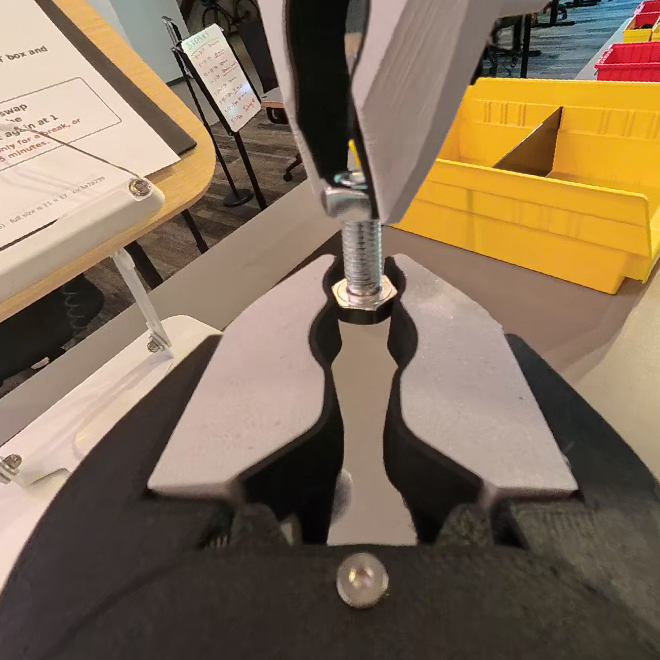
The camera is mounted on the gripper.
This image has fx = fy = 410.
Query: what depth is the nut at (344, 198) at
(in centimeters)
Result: 8.8 cm
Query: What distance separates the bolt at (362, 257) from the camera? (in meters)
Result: 0.100 m
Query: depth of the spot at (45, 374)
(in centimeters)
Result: 43.5 cm
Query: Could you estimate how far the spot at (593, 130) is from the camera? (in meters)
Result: 0.410 m
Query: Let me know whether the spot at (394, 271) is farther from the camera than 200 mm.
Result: no
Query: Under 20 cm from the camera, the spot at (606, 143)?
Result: no
